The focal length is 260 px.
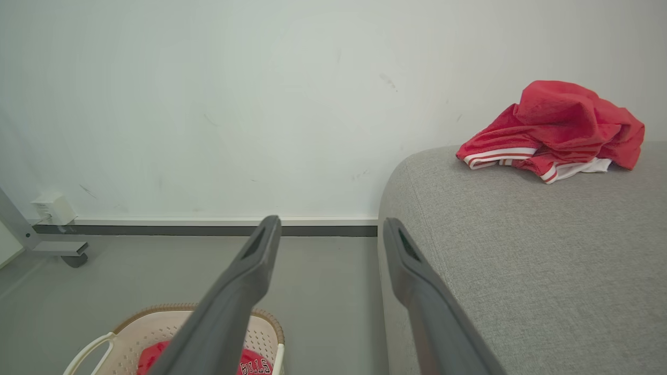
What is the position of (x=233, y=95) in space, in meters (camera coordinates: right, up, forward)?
(-0.231, 0.211, 0.610)

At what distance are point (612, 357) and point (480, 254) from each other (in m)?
0.12

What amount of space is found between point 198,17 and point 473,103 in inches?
23.67

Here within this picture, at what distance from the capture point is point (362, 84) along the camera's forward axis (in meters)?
0.58

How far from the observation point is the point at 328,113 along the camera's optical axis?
614 mm

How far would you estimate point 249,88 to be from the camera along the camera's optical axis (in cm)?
59.9

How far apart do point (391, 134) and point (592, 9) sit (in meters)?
0.43

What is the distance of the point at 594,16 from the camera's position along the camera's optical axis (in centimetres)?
47.5

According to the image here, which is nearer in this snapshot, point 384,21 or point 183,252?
point 384,21

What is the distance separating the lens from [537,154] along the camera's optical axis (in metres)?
0.33

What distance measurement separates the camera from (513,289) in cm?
21.2

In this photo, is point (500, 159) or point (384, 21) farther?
point (384, 21)

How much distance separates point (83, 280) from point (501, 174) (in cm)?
104.7

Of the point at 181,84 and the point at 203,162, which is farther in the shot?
the point at 203,162

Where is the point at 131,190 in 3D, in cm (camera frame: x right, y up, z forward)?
(-60.9, -0.8, 77.1)

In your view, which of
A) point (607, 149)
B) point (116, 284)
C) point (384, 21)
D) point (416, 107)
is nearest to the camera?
point (607, 149)

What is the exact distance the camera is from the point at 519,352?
17.3 cm

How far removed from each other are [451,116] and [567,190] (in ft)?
1.12

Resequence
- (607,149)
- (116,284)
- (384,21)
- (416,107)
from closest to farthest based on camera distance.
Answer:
(607,149) < (384,21) < (416,107) < (116,284)

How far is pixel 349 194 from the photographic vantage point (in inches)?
28.31

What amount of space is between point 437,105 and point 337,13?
0.28 meters

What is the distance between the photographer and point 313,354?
0.50m

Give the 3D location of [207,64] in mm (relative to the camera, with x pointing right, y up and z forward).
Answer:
(-275, 269, 580)
